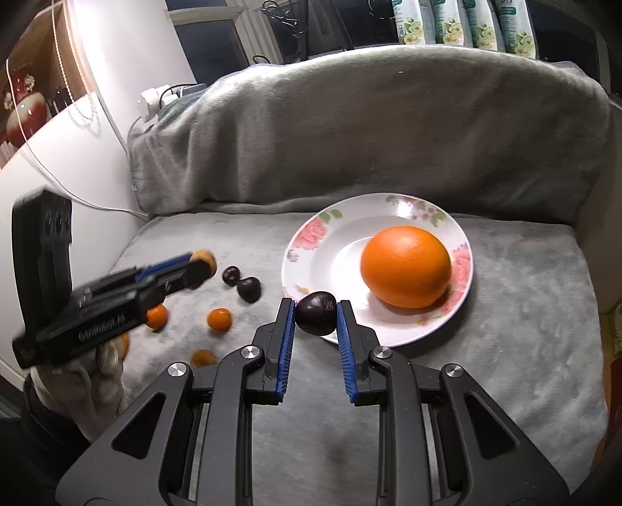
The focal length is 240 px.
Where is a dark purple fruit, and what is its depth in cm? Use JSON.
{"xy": [317, 313], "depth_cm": 11.6}
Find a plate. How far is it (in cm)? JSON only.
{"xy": [389, 218], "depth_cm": 25.5}
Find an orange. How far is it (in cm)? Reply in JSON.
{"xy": [405, 267], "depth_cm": 15.6}
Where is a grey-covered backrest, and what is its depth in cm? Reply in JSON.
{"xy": [369, 129], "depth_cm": 22.6}
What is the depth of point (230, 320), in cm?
23.1
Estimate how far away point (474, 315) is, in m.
0.165
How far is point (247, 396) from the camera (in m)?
0.065
